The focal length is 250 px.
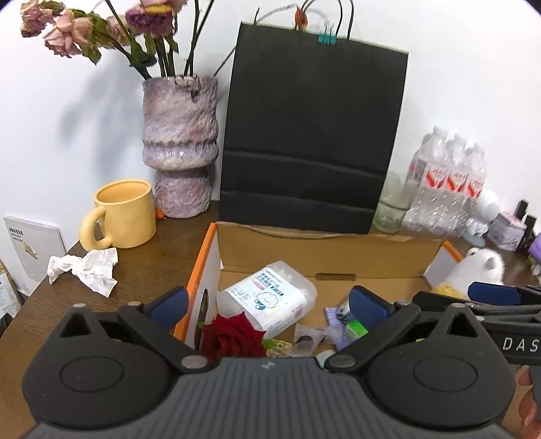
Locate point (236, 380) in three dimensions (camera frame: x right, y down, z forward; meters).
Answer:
(-0.008, 0.037, 0.052)

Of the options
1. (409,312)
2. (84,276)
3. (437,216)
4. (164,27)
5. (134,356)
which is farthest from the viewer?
(437,216)

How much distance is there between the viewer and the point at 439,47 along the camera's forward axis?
1.083ft

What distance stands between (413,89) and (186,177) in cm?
47.0

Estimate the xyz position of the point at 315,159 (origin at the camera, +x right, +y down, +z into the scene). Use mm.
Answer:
(70, -101, 368)

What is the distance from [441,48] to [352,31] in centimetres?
20.1

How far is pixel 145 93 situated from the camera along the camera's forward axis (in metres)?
0.33

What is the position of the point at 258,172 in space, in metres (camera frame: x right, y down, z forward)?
(-0.017, -0.083, 0.380)

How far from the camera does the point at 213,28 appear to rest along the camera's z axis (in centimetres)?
35.7

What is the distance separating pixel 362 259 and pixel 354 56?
0.29m

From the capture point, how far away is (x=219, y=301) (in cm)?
23.9

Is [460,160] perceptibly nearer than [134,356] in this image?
No

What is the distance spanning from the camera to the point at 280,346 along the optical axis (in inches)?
8.72

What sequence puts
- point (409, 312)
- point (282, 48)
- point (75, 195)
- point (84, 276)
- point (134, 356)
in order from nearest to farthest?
point (134, 356) → point (409, 312) → point (84, 276) → point (282, 48) → point (75, 195)

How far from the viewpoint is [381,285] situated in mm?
330

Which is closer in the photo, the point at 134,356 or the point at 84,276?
the point at 134,356

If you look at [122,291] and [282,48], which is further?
[282,48]

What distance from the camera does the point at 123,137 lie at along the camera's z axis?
0.47 meters

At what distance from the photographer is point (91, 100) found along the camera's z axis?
42.6 centimetres

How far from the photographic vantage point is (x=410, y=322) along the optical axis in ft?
0.25

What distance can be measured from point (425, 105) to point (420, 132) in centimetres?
6.1

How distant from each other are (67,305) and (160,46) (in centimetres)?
36.8

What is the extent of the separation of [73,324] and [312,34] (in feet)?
1.34
